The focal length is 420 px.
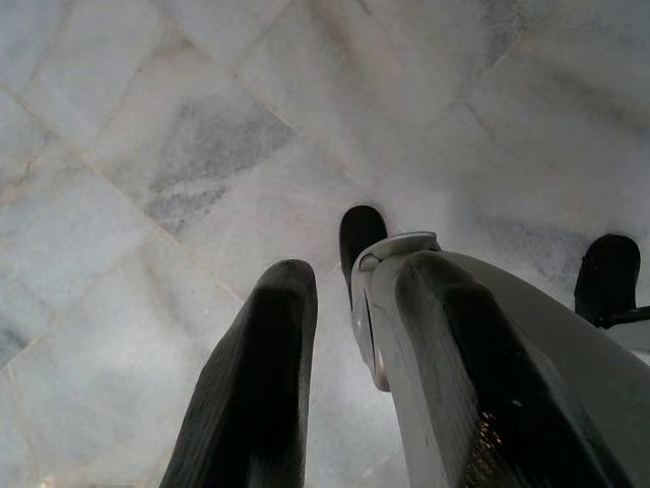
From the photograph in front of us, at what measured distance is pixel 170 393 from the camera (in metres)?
0.68

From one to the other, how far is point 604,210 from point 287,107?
488 mm

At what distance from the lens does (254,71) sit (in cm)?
63.2

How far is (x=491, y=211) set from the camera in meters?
0.61

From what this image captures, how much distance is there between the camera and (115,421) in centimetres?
68.8

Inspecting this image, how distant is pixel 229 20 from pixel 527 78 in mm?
453

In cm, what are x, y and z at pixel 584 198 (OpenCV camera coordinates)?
(37.2, -6.6, 60.0)

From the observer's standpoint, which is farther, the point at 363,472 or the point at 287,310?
the point at 363,472

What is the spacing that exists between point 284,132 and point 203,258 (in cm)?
23.3

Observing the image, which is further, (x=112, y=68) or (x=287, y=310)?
(x=112, y=68)

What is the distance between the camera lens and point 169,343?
0.67m

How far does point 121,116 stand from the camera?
25.81 inches

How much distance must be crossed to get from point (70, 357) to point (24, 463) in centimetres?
20.6

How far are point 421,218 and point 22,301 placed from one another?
2.186 feet

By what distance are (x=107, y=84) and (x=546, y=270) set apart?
2.405 feet

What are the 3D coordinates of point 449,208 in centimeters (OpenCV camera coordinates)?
(18.0, -5.2, 61.6)

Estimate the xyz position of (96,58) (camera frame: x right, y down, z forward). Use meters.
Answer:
(-0.365, -0.294, 0.656)

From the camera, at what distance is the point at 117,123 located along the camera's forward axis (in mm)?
657

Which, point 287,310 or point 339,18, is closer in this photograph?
point 287,310

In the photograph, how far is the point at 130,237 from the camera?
665mm

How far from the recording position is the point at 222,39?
0.64 metres
